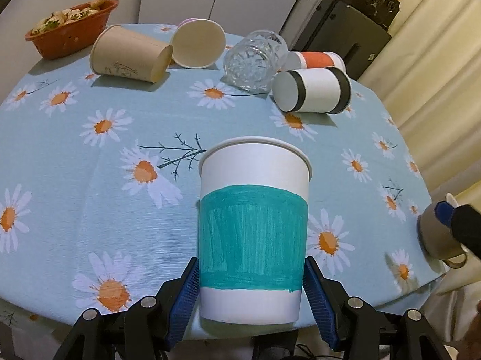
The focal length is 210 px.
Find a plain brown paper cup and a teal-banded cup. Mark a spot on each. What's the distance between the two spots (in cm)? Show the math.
Plain brown paper cup: at (121, 52), depth ≈ 14.9 cm
Teal-banded cup: at (255, 181), depth ≈ 10.1 cm
Gap across the image ≈ 21.3 cm
Depth gap = 14.9 - 10.1 = 4.8 cm
Total distance = sqrt(gap across the image^2 + depth gap^2) = sqrt(21.3^2 + 4.8^2) = 21.8 cm
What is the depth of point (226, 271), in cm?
9.2
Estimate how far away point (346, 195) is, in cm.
22.8
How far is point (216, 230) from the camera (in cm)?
9.9
